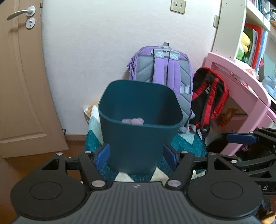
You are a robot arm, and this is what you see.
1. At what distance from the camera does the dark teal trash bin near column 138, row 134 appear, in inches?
Maybe 11.5 in.
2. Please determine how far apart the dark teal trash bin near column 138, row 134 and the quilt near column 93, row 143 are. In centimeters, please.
It comes to 33.5 cm.
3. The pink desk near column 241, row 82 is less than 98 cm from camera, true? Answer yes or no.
yes
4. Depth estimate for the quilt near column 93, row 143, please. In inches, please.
It's about 21.7 in away.
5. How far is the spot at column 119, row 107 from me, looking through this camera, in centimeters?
That's 48.8 cm.
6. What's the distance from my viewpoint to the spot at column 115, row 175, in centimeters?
I'd estimate 44.9 cm.
